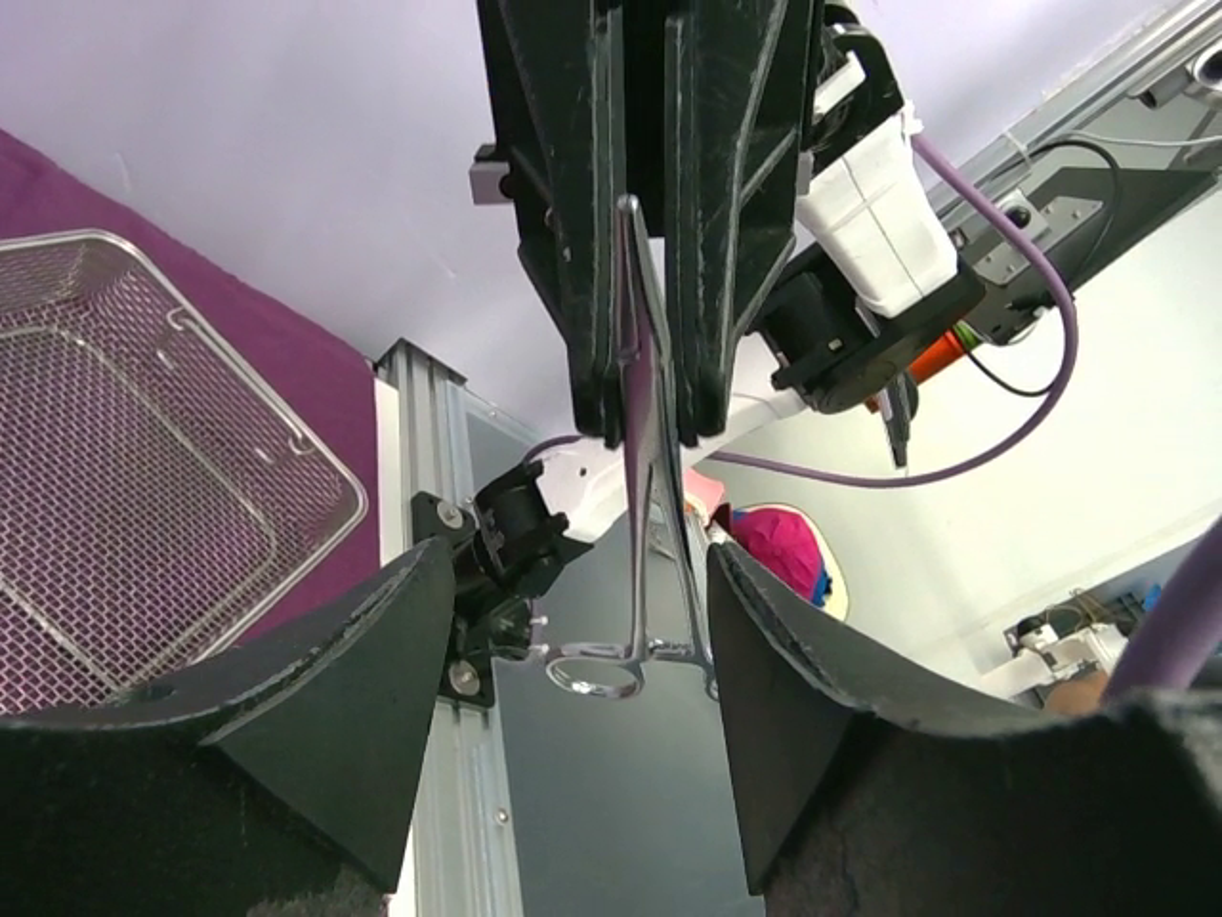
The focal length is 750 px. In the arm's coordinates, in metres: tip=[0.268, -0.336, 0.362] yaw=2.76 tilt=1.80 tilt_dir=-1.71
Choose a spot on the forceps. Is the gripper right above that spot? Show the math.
Forceps: at (640, 478)
Spot straight below the gripper: below the picture
Gap right in the picture ≈ -0.012 m
Gap up in the picture ≈ -0.013 m, after correcting for the viewing angle (in raw pixels, the point is above the landing spot)
Picture right, in the arm's axes = (cos(yaw), sin(yaw)) = (cos(2.76), sin(2.76)) = (-0.928, 0.372)
Picture up, in the arm's axes = (-sin(yaw), cos(yaw)) = (-0.372, -0.928)
Move = gap right × picture right + gap up × picture up = -0.012 × (-0.928, 0.372) + (-0.013) × (-0.372, -0.928) = (0.016, 0.008) m
Goal = tip + move = (0.268, -0.336) + (0.016, 0.008) = (0.284, -0.328) m
Distance to move = √(0.016² + 0.008²) = 0.018 m
Lined up (within 0.02 m)? 0.018 < 0.02, so yes
